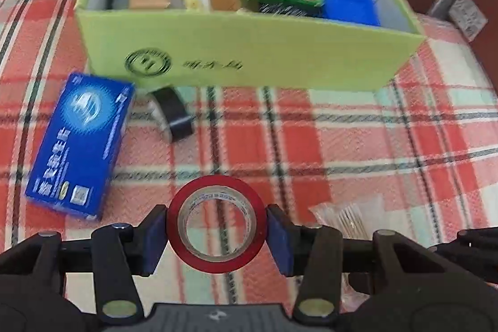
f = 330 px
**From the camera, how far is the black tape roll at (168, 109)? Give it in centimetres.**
23.7

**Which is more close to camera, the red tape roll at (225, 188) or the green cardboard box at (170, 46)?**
red tape roll

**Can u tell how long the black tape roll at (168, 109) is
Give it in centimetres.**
4.1

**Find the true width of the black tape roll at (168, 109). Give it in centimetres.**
2.3

